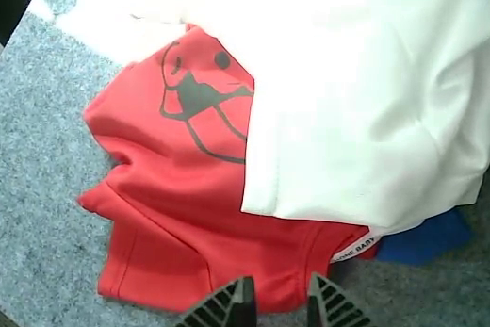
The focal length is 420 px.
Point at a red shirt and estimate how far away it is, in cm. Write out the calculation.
Pixel: (171, 118)
Endpoints: (103, 90), (271, 311)
Span in pixels = √((271 − 103)² + (311 − 90)²) = 278 px
Actual span ≈ 18.2 cm
Distance from the camera = focal length × actual span ÷ span in pixels = 420 × 18.2 ÷ 278 = 27.5 cm
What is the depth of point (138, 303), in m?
0.30
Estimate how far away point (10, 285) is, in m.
0.33
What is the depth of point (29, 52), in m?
0.35
